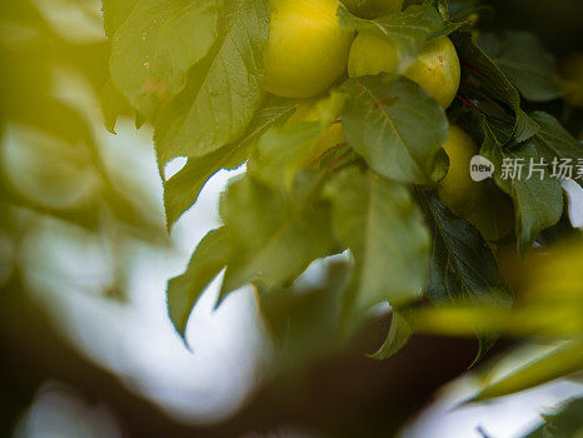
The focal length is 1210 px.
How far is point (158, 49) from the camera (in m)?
0.379
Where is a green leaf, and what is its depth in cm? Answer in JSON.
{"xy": [222, 73], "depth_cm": 38.1}
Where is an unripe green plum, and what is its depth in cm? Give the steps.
Position in the image: (419, 71)
Endpoints: (350, 50), (459, 75)
Apparent size = √((459 − 350)² + (75 − 50)²) = 112 px
Actual size ≈ 3.5 cm
Distance = focal length × actual size ÷ apparent size = 1210 × 3.5 ÷ 112 = 37.8 cm
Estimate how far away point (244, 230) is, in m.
0.331
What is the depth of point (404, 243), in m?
0.317
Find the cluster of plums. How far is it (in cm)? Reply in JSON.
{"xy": [362, 51], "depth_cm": 38.3}
